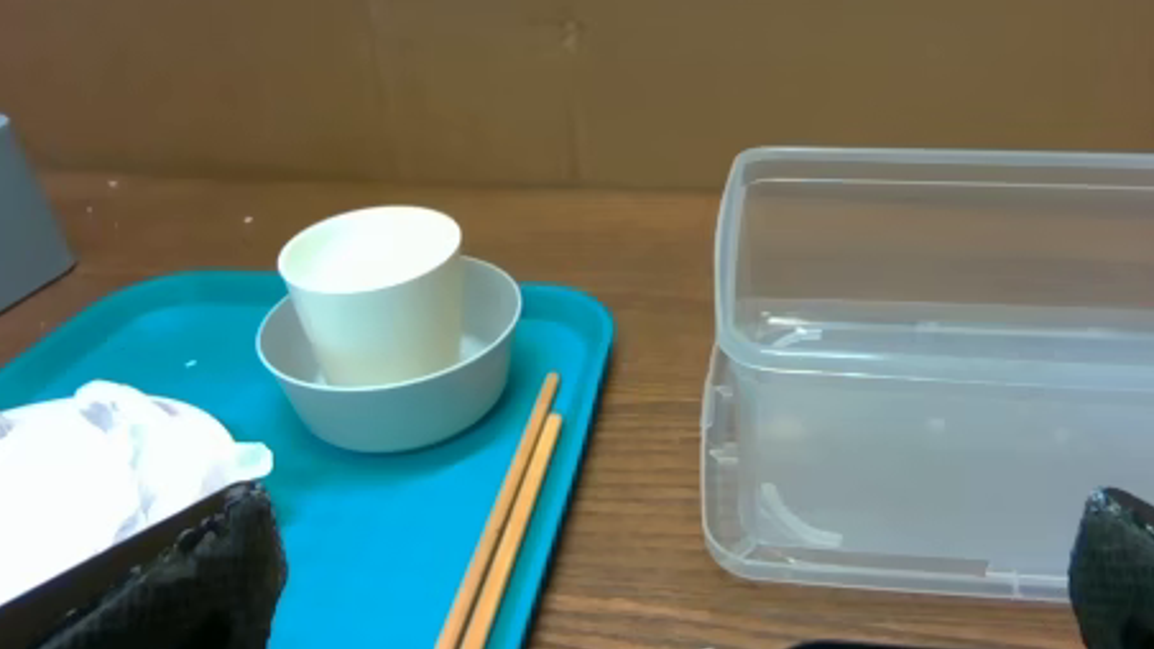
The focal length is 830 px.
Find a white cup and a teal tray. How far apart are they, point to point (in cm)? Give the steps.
White cup: pixel (368, 267), depth: about 34.9 cm
Teal tray: pixel (381, 514), depth: about 34.1 cm
Difference in the image plane: about 10.2 cm
Depth difference = 34.9 - 34.1 = 0.8 cm
Distance = sqrt(difference in the image plane^2 + depth difference^2) = sqrt(10.2^2 + 0.8^2) = 10.2 cm
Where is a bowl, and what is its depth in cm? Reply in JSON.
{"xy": [409, 412], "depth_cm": 35.1}
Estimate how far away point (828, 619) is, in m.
0.30
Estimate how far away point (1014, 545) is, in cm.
31.1
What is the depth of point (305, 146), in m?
0.67
